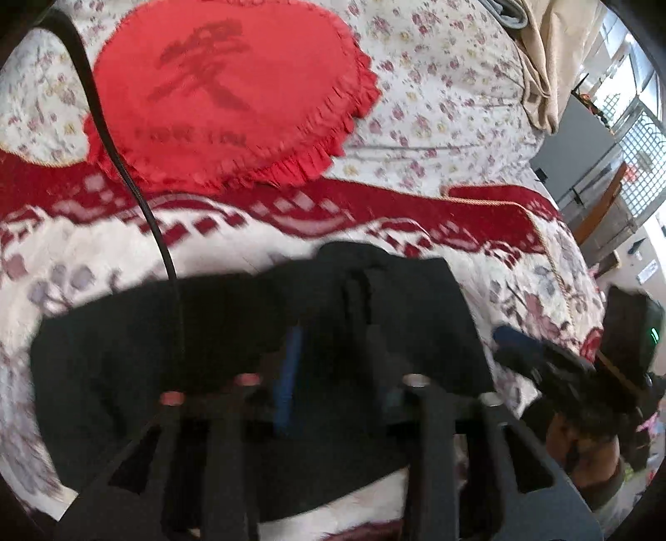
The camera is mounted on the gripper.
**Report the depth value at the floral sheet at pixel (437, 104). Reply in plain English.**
The estimated depth of the floral sheet at pixel (437, 104) from the camera is 17.0 inches.

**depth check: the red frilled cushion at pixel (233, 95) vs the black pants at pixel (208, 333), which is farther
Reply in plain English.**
Of the red frilled cushion at pixel (233, 95) and the black pants at pixel (208, 333), the one farther from the camera is the red frilled cushion.

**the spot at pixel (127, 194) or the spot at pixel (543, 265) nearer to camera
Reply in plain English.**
The spot at pixel (127, 194) and the spot at pixel (543, 265) differ in depth, and the closer of them is the spot at pixel (127, 194).

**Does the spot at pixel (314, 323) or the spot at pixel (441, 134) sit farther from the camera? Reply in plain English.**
Of the spot at pixel (314, 323) and the spot at pixel (441, 134), the one sitting further away is the spot at pixel (441, 134).

